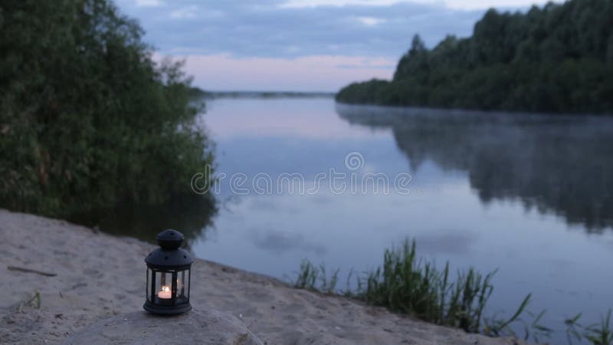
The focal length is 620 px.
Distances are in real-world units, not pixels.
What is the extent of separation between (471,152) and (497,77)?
103 ft

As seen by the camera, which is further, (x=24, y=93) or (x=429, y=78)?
(x=429, y=78)

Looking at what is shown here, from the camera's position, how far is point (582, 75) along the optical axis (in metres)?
43.3

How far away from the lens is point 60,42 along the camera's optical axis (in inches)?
427

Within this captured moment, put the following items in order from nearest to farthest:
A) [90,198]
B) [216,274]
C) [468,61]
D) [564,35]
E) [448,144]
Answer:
1. [216,274]
2. [90,198]
3. [448,144]
4. [564,35]
5. [468,61]

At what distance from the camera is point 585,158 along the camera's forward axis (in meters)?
22.1

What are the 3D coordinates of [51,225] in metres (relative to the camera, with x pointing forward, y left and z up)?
(8.50, 3.49, -0.73)

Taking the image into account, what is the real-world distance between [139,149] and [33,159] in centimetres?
254

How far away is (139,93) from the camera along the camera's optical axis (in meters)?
12.8

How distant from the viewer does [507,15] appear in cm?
6044

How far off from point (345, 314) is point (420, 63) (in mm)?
75351

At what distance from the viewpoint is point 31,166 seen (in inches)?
421

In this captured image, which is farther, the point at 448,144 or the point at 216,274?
the point at 448,144

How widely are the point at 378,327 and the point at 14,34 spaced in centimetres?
816

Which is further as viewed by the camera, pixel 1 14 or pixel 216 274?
pixel 1 14

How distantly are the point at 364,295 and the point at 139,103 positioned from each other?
7788mm

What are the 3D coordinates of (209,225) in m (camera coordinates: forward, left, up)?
(12.22, 1.91, -1.03)

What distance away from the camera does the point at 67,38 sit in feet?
36.1

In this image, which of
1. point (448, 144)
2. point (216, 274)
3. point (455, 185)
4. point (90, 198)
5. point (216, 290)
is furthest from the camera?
point (448, 144)

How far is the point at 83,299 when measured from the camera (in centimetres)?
505

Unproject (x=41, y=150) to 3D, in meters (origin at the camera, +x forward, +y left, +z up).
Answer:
(11.13, 4.74, 0.39)

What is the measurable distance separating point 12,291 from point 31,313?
2.92ft

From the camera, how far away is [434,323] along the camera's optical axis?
6188 millimetres
